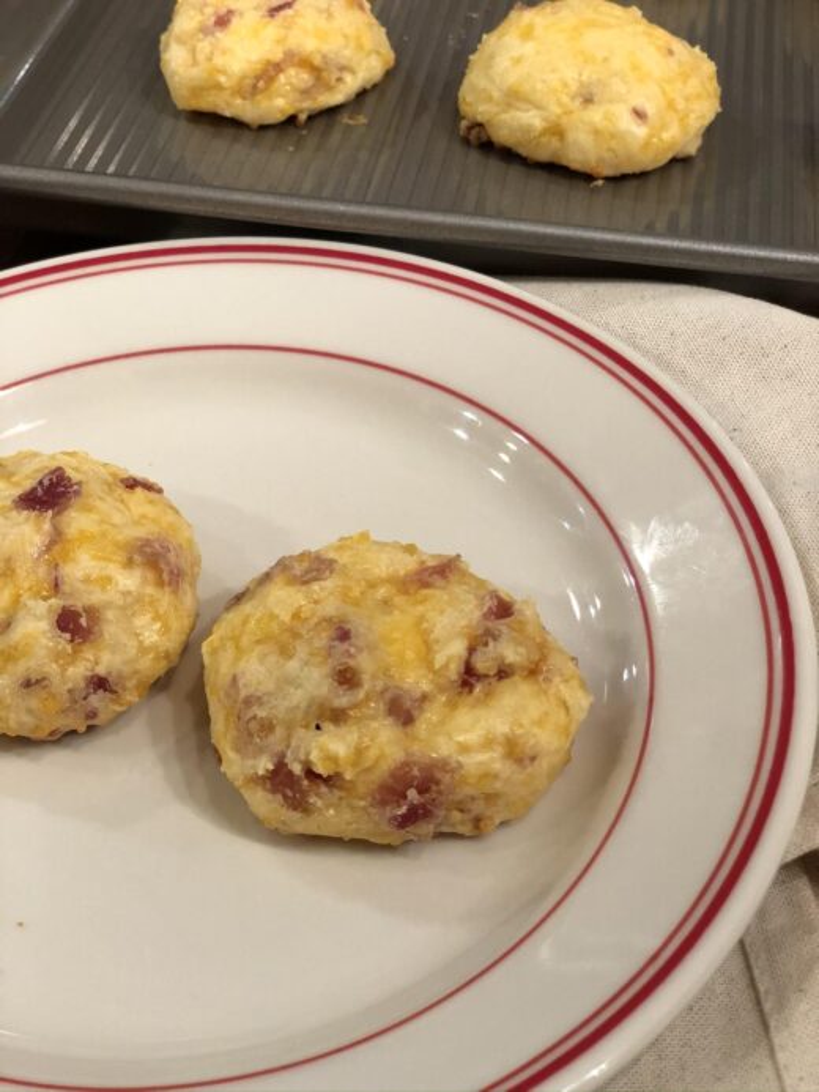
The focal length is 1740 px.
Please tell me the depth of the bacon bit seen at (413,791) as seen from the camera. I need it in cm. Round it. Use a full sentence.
From where the picture was taken, the bacon bit seen at (413,791) is about 33 centimeters away.
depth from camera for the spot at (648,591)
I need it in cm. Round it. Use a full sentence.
The spot at (648,591) appears at a camera distance of 37 centimeters.
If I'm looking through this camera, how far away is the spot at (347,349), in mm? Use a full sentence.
The depth of the spot at (347,349) is 430 millimeters.
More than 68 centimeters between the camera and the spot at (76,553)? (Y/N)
N
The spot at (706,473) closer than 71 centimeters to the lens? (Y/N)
Y
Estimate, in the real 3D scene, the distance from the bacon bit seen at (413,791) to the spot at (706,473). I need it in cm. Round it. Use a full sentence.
The Euclidean distance from the bacon bit seen at (413,791) to the spot at (706,473) measures 10 centimeters.
